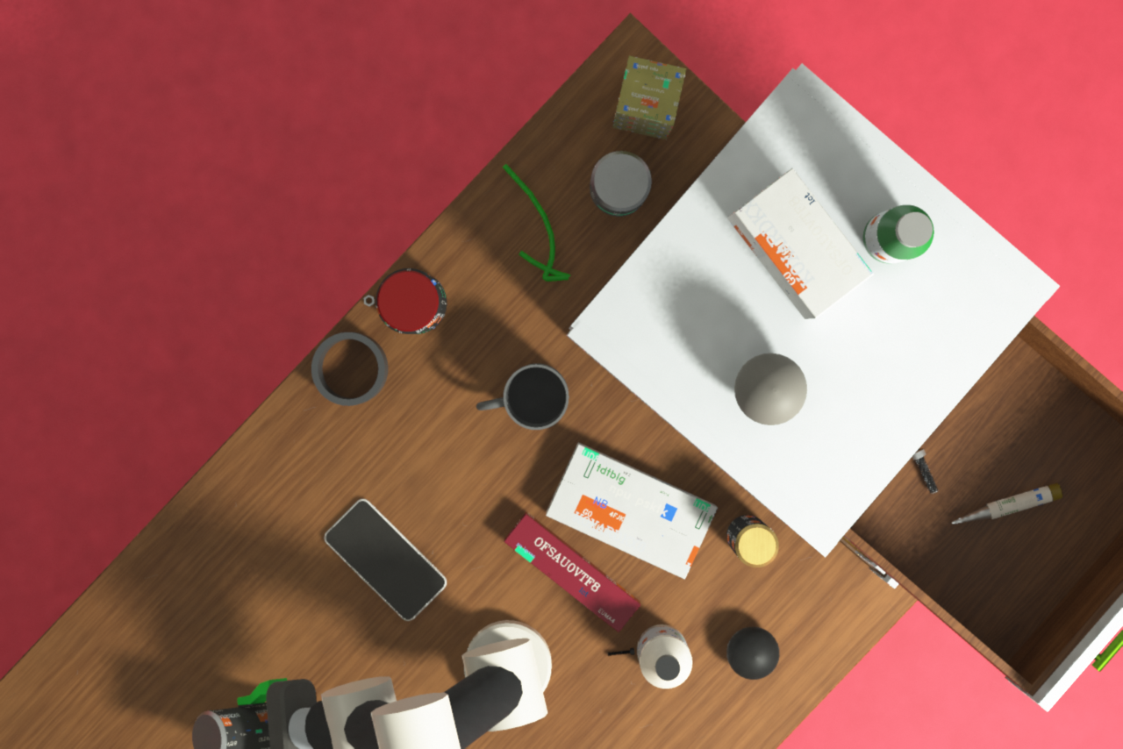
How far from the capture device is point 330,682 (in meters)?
2.57

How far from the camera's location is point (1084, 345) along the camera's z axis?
3179 mm

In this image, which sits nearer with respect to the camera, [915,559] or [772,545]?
[915,559]

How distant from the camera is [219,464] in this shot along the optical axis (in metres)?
2.56

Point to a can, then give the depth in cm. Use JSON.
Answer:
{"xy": [752, 541], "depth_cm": 242.8}

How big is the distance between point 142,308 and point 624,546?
3.429ft

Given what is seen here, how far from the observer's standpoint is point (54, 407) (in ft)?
10.44

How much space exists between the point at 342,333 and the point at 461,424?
192 mm

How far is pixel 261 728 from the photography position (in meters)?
2.47

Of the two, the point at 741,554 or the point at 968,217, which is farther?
the point at 741,554

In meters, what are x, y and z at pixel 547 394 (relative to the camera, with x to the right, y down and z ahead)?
(-0.018, 0.025, 2.555)

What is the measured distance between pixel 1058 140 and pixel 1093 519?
126.8 centimetres

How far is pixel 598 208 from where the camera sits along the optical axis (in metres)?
2.54

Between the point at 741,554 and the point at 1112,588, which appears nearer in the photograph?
the point at 1112,588

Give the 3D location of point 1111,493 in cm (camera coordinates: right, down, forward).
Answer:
(56.0, 12.1, 204.1)

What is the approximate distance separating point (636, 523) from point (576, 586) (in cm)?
11.0

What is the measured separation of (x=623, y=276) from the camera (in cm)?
187.3

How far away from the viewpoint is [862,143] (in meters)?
1.87
